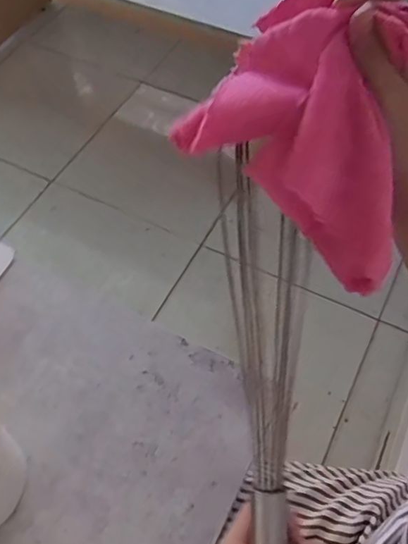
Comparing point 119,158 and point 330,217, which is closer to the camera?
point 330,217

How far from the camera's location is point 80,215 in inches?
50.94

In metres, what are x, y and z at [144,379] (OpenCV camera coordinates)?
(-0.057, 0.104, 0.532)

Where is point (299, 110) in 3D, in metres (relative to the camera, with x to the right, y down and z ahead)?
(0.056, -0.094, 0.311)

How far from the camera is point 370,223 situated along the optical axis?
1.081 feet

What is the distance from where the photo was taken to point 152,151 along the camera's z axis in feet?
3.962

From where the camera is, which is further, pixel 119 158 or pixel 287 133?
pixel 119 158

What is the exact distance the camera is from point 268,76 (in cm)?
33.8

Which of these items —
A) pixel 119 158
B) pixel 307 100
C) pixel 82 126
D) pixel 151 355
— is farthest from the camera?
pixel 82 126

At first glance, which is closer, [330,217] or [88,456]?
[330,217]

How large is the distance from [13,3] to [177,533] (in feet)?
4.673

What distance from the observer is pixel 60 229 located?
1.309 meters

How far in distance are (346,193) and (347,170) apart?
0.014 meters

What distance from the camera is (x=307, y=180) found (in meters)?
0.326

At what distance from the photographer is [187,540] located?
1.498 feet

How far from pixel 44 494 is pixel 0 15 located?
1.379 metres

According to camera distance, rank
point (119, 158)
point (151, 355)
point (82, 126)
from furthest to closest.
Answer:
point (82, 126) → point (119, 158) → point (151, 355)

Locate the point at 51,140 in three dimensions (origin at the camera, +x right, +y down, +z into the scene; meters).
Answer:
(-0.534, -0.460, 1.900)

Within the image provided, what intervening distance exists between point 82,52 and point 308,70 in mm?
1420

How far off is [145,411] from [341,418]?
580 millimetres

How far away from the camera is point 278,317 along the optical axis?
36.7cm

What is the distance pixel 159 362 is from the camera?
1.774 ft

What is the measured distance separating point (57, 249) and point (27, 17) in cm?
67.2
